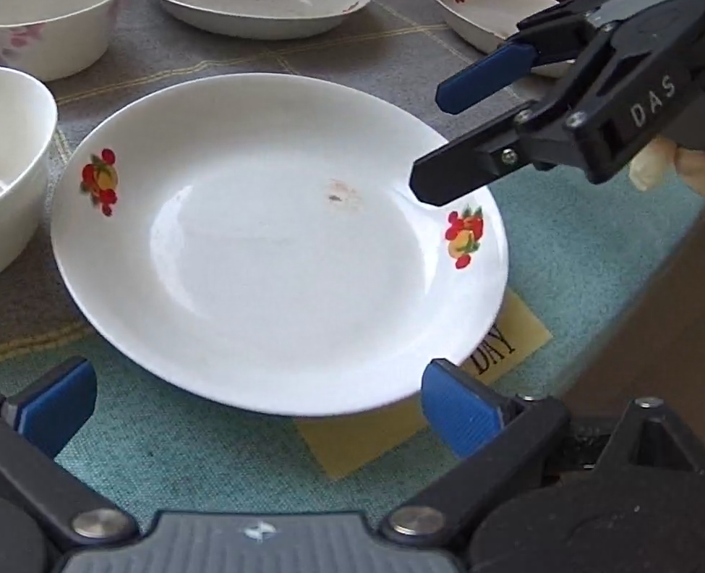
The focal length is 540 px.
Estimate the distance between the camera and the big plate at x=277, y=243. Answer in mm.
229

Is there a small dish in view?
yep

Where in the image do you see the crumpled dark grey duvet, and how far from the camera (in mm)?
not found

